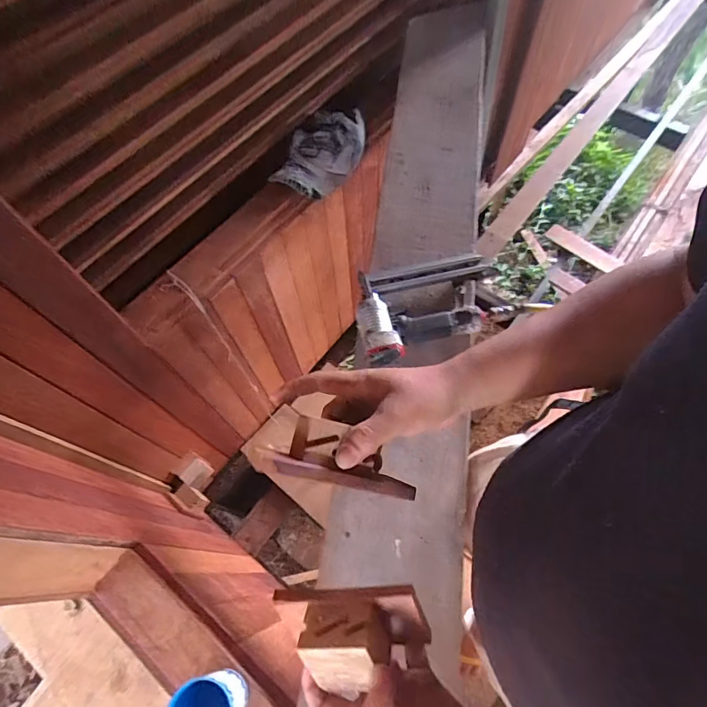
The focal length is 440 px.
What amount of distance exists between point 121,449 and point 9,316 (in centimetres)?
39.8

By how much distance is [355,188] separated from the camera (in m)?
1.001

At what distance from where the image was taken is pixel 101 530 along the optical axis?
57.2cm

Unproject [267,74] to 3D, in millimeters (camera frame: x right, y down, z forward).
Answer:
(-171, -551, 876)

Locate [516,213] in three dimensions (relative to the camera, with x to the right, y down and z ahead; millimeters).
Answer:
(631, -542, 1716)

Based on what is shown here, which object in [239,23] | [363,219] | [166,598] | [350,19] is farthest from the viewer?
[363,219]

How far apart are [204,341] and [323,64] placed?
63.3cm

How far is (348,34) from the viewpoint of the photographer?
940 mm

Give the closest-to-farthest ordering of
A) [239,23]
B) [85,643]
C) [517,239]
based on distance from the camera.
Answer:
[239,23]
[85,643]
[517,239]

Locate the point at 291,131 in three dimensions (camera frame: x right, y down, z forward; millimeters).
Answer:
(-135, -482, 961)

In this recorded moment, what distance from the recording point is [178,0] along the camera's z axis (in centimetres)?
71.8

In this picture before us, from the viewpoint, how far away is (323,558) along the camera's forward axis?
587 millimetres

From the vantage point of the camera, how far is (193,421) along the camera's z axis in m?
1.025

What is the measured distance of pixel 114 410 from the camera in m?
0.800

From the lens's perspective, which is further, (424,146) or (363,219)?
(363,219)

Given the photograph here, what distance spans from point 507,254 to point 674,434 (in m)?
2.491

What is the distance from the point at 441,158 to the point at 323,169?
240 millimetres

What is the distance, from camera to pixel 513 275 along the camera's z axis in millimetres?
2543

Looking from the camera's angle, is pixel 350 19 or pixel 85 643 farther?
pixel 85 643

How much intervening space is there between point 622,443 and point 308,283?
90.7 centimetres

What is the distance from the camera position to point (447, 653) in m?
0.561

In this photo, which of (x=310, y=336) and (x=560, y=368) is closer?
(x=560, y=368)

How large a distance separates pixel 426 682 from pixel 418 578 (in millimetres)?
221
